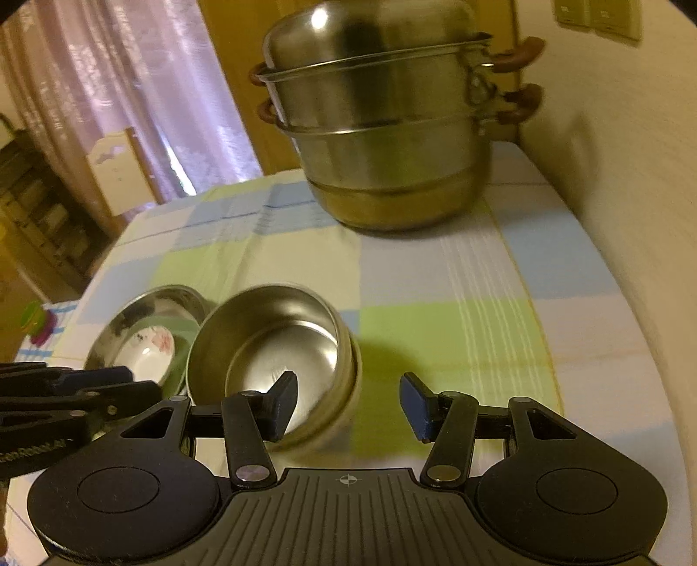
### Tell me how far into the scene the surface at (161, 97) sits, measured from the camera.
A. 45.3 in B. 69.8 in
A

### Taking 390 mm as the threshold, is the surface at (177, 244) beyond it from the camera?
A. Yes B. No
A

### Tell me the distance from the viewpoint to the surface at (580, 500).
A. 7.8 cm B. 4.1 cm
B

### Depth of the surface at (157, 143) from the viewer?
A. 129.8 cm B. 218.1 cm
A

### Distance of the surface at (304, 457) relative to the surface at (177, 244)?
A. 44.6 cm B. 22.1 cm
A

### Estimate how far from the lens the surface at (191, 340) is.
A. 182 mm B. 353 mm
B

